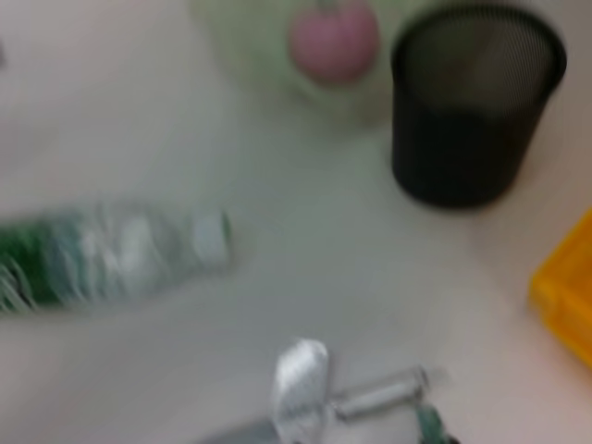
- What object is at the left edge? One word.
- Bottle
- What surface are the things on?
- They are on a plain, whitish surface.
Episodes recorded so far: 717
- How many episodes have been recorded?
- 717 episodes
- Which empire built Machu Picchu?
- Machu Picchu was built by the Inca Empire.
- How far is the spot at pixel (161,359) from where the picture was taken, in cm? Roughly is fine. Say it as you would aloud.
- Thirty-three centimetres
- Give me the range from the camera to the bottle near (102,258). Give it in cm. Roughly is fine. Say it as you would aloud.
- Thirty-three centimetres
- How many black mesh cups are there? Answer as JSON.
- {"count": 1}
